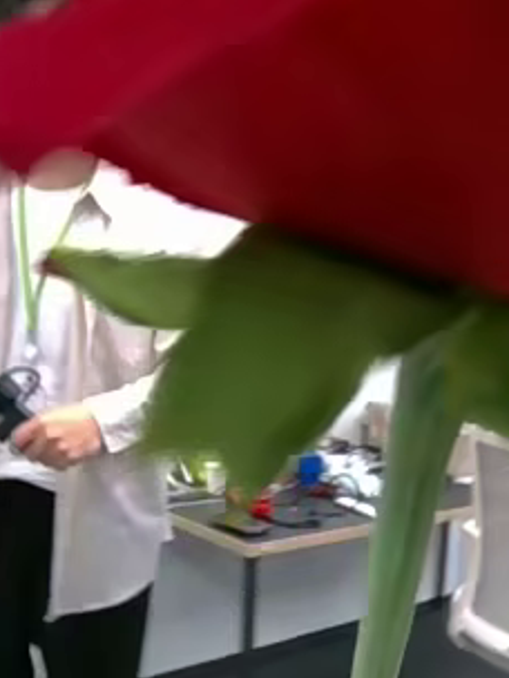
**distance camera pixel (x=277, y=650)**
Around 3090 millimeters

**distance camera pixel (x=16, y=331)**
Around 1494 millimeters

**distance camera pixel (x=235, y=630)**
Around 3001 millimeters

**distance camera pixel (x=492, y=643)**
Around 2077 millimeters

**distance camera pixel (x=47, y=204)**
Around 1512 millimeters

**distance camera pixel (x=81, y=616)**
Around 1575 millimeters

